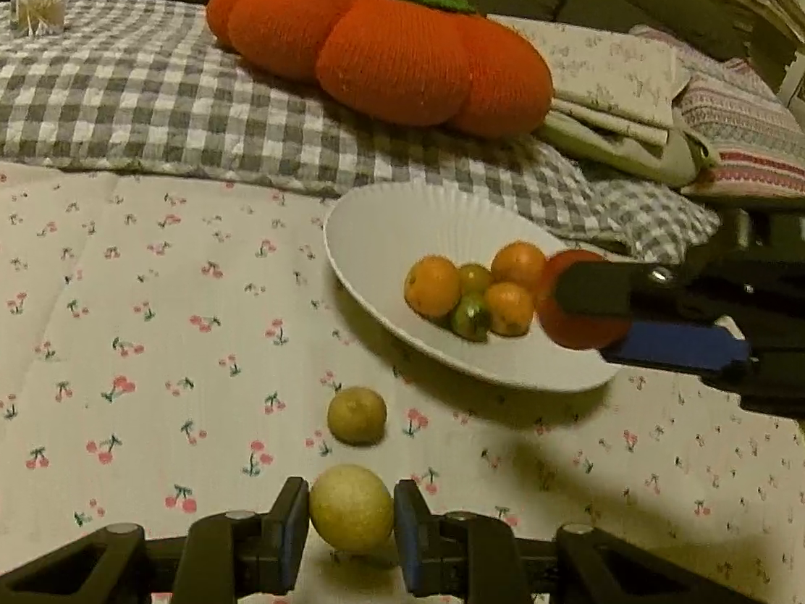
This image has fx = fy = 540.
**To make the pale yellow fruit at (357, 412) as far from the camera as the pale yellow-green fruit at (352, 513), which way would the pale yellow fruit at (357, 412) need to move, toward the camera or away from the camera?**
toward the camera

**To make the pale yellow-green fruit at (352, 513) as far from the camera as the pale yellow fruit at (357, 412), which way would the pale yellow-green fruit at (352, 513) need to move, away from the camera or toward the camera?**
away from the camera

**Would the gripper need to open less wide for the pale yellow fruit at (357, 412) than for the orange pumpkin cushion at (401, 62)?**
yes

